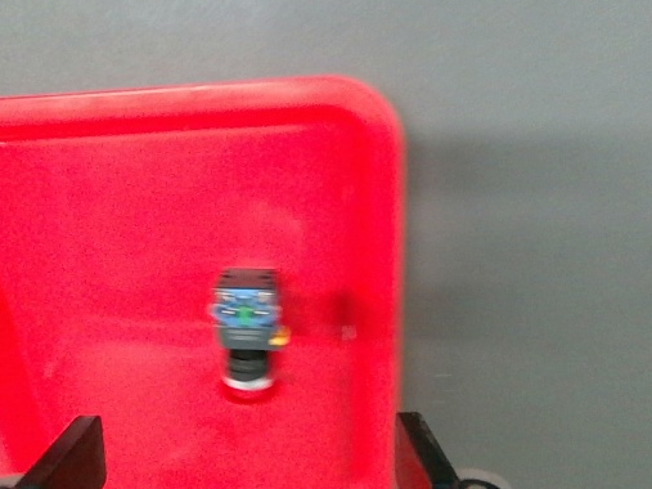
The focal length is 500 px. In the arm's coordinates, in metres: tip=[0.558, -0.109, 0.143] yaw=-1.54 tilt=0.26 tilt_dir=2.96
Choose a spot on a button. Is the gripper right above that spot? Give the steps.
Button: at (247, 330)
Where the gripper would land: (275, 296)
Offset right in the image ≈ -0.017 m
Offset up in the image ≈ -0.018 m
Image right, in the arm's axes = (cos(yaw), sin(yaw)) = (cos(-1.54), sin(-1.54)) = (0.031, -1.000)
Image up, in the arm's axes = (-sin(yaw), cos(yaw)) = (1.000, 0.031)
Move = offset right × image right + offset up × image up = -0.017 × (0.031, -1.000) + (-0.018) × (1.000, 0.031) = (-0.019, 0.016) m
Goal = tip + move = (0.558, -0.109) + (-0.019, 0.016) = (0.539, -0.093) m
Distance to move = √((-0.019)² + 0.016²) = 0.025 m
Lined up (within 0.02 m)? 0.025 ≥ 0.02, so no
